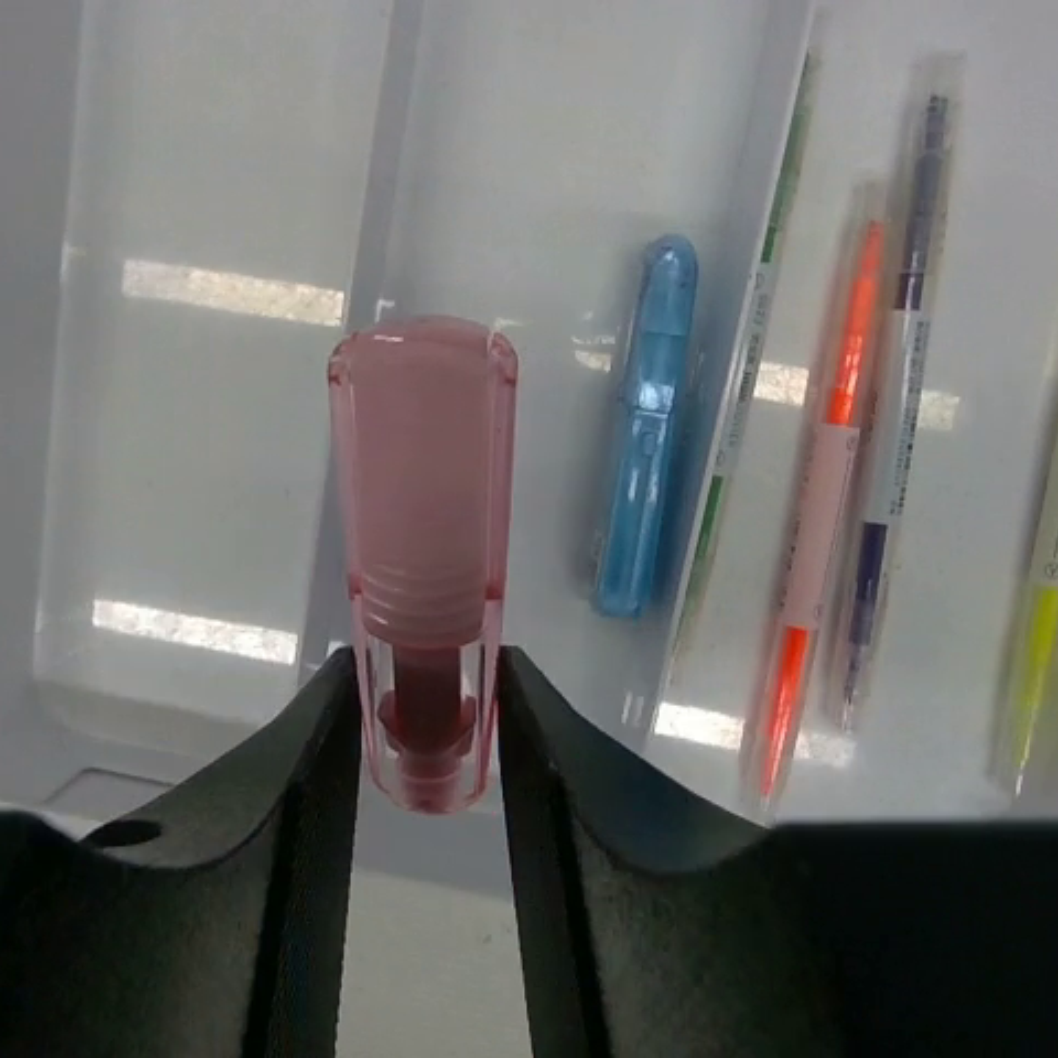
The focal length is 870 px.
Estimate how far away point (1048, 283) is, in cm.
19.4
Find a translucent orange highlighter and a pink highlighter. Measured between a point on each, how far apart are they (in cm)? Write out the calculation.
Translucent orange highlighter: pixel (825, 483), depth ≈ 20.2 cm
Pink highlighter: pixel (417, 386), depth ≈ 11.6 cm
Difference in the image plane ≈ 9.4 cm
Depth difference = 20.2 - 11.6 = 8.6 cm
Distance = √(difference in the image plane² + depth difference²) = √(9.4² + 8.6²) = 12.7 cm
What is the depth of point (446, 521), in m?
0.12
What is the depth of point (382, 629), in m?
0.14
